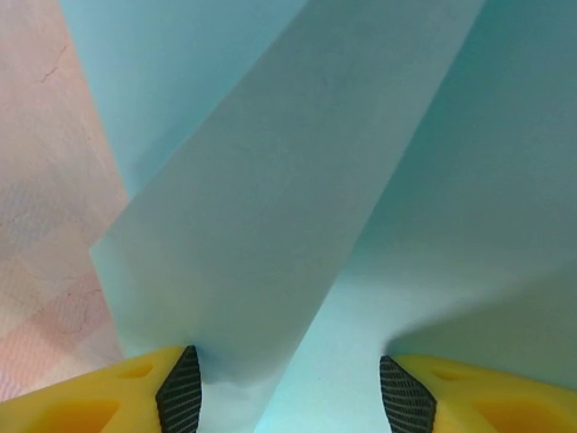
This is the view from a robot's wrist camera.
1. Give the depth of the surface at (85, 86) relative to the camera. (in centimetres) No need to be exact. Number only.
10
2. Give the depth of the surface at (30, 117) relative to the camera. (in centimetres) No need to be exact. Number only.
12
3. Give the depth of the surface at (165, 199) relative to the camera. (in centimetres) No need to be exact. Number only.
8
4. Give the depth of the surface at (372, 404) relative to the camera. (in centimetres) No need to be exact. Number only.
10
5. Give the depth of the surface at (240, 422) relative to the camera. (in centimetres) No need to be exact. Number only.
12
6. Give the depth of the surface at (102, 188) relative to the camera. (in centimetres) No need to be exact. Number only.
12
